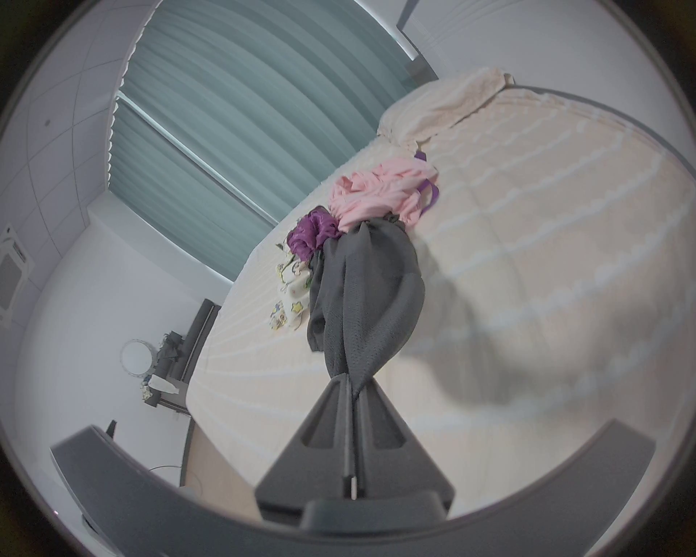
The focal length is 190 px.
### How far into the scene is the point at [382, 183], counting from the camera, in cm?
The depth is 33.3 centimeters.

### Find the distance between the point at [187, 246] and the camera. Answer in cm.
Looks like 219.4 centimeters.

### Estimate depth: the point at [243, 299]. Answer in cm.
Roughly 89.7 centimeters from the viewpoint.

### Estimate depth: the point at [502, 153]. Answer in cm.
It's 22.9 centimeters away.

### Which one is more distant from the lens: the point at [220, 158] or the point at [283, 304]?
The point at [220, 158], it's more distant.

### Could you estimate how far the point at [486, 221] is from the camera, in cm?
It's about 20.2 centimeters away.

